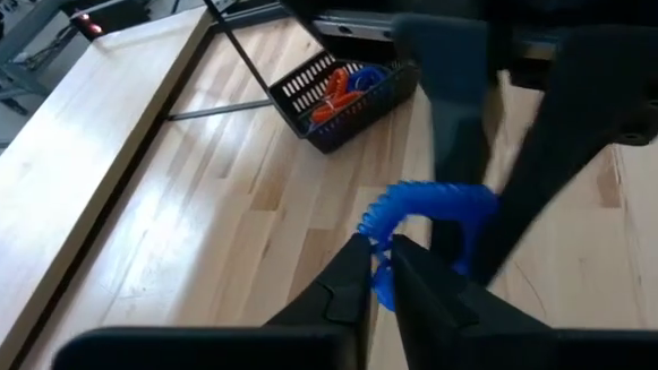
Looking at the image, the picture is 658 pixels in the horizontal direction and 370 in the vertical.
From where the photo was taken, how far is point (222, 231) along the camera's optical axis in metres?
0.41

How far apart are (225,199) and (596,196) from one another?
1.220ft

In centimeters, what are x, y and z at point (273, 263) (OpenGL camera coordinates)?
(-5.5, -7.7, -36.4)

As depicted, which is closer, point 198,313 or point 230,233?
point 198,313

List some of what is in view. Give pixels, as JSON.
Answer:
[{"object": "blue coiled loop band", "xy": [426, 204]}]

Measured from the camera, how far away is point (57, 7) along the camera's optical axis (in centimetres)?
271.6

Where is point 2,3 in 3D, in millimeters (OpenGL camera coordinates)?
(-2230, 1239, -2611)

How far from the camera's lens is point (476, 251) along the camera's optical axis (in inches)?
3.87

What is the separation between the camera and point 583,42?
0.266 ft

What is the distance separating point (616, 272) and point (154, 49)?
32.36 inches

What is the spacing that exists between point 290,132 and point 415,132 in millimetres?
161

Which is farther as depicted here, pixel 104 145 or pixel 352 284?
pixel 104 145

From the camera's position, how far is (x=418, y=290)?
0.240 ft

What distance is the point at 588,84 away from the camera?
83 mm

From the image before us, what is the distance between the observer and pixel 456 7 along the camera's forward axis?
0.326ft

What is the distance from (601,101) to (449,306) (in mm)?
62

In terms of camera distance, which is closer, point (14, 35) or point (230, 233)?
point (230, 233)

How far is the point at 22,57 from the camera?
8.696ft
